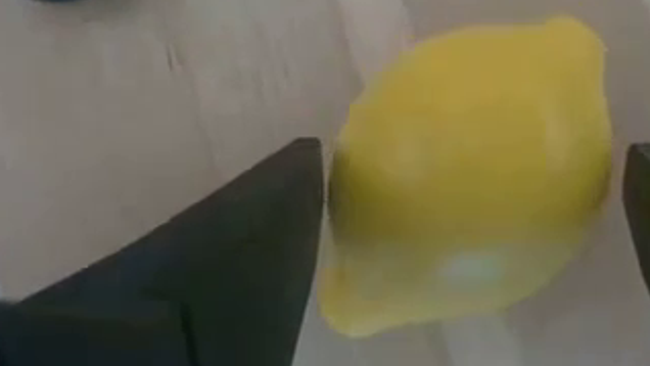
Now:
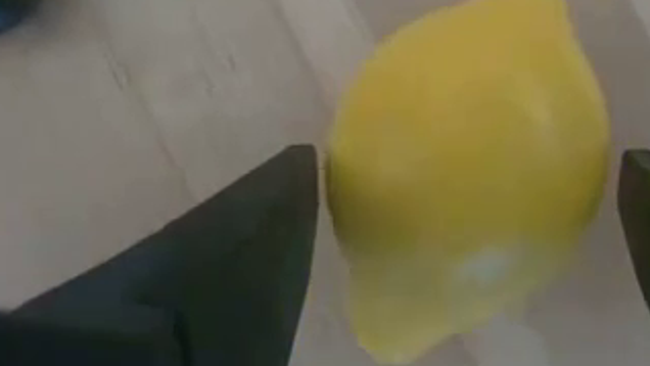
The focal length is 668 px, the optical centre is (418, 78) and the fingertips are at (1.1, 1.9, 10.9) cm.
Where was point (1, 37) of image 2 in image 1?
[70, 4]
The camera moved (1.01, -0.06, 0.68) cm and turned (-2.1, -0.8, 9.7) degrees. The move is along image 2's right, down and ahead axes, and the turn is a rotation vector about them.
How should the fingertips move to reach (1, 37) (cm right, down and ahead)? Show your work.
Match in image 1: (70, 4)
Lens distortion: small
With the camera's turn undone = (70, 4) rotated by (2.1, 0.8, -9.7) degrees = (71, 39)
Shift in x = 71 - 1 = 70 px
Pixels from centre = 71 - 418 = -347 px
Depth = (focal length * move right - pixels from centre * move ahead) / shift = (668 * 1.01 - (-347) * 0.68) / 70 = (674.68 - (-235.96)) / 70 = 910.64 / 70 = 13.0 cm
Right of the camera = (x - centre x) * depth / focal length = (1 - 418) * 13.0 / 668 = -8.1 cm
Down from the camera = (y - centre y) * depth / focal length = (37 - 78) * 13.0 / 668 = -0.8 cm
From the fingertips = (right, down, depth) - fingertips = (-8.1, -0.8, 13.0) - (1.1, 1.9, 10.9) = (-9.2, -2.7, 2.1) cm
Between the fingers? no
